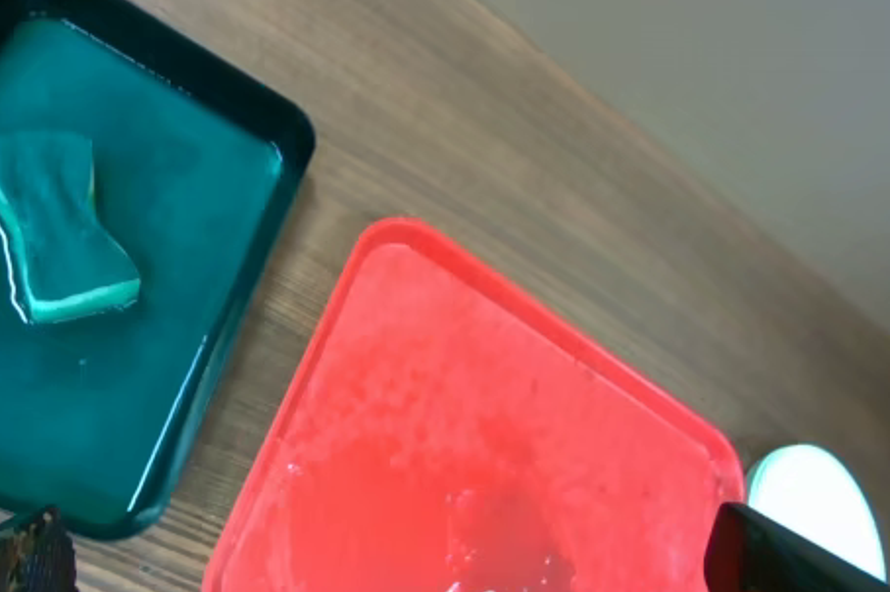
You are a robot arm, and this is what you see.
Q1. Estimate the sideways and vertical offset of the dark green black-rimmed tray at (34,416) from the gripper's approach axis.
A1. left by 6.8 in, then down by 4.3 in

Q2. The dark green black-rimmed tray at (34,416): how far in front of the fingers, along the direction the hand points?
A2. about 7.2 in

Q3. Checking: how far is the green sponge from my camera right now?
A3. about 12.1 in

